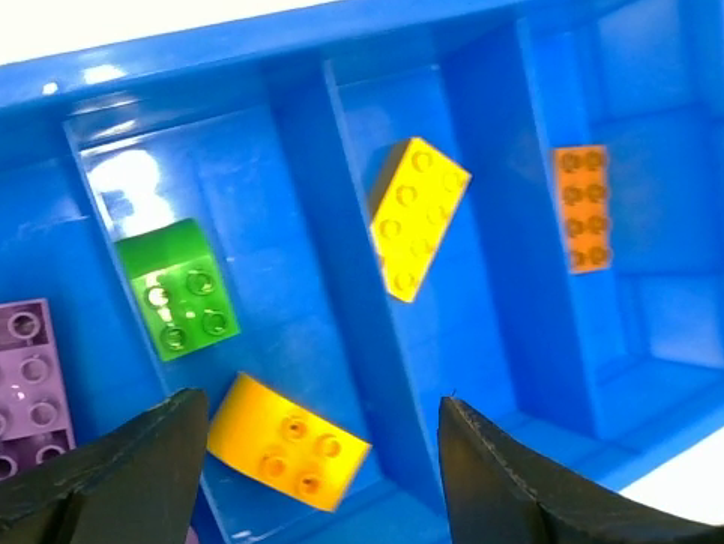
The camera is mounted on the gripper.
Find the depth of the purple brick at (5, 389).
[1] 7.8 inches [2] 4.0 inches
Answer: 1
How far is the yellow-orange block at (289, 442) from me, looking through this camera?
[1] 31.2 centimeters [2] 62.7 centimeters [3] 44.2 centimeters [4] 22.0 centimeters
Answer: 4
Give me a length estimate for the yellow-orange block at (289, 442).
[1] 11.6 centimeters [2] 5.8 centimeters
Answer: 2
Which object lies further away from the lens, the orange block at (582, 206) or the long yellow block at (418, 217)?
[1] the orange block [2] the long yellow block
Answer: 1
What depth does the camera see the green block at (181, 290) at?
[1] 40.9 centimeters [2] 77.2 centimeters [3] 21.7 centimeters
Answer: 3
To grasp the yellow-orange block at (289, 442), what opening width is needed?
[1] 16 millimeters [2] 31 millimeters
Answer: 2
